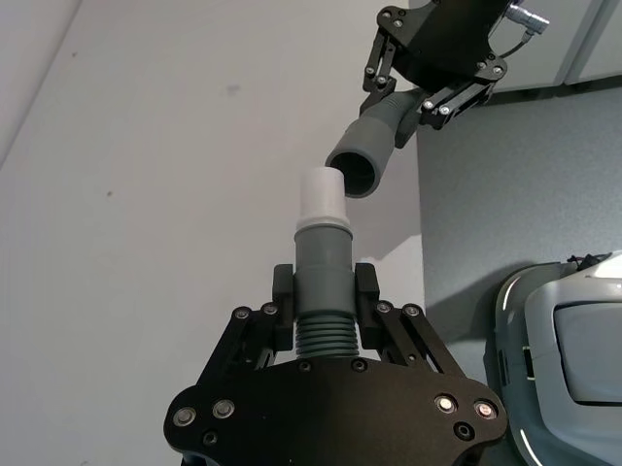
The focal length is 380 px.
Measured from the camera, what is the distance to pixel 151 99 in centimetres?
45.4

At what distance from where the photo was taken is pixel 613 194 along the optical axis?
49.08 inches

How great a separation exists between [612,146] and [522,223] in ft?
1.44

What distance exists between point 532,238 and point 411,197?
1.10 meters

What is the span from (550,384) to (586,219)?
2.276ft

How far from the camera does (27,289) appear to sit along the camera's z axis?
0.38 m

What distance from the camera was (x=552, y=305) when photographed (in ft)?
2.68

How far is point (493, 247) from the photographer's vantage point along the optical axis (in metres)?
1.25

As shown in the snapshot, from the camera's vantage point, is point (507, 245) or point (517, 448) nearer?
point (517, 448)

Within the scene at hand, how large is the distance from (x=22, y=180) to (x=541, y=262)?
4.342 feet

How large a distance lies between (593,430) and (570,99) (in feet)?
3.92

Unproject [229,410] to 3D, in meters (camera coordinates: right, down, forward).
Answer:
(-0.024, 0.052, 0.112)

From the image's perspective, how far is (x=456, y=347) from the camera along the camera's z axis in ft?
3.80

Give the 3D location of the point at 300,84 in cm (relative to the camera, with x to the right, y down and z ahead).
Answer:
(-1.0, -16.2, 41.4)

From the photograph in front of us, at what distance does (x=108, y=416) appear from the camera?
30.7 centimetres

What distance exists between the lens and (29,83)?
19.32 inches

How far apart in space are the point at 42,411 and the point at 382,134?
1.149 ft

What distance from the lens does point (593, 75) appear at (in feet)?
4.39

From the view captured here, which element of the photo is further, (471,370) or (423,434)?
(471,370)

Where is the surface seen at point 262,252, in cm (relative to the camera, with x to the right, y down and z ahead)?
(-4.3, 1.7, 34.9)

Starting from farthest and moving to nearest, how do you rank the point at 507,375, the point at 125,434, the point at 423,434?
1. the point at 507,375
2. the point at 125,434
3. the point at 423,434

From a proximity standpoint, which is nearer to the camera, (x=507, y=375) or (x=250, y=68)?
(x=250, y=68)

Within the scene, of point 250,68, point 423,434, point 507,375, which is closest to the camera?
point 423,434
